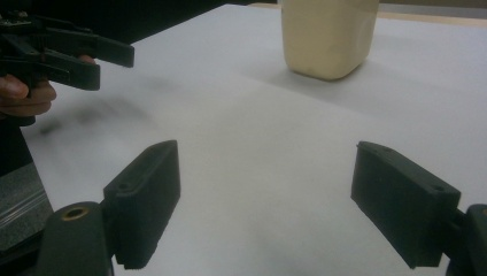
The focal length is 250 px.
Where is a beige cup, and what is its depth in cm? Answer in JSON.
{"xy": [326, 25], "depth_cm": 24.2}
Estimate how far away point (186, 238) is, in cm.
16.7
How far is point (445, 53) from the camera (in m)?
0.295
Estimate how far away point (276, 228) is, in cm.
16.3
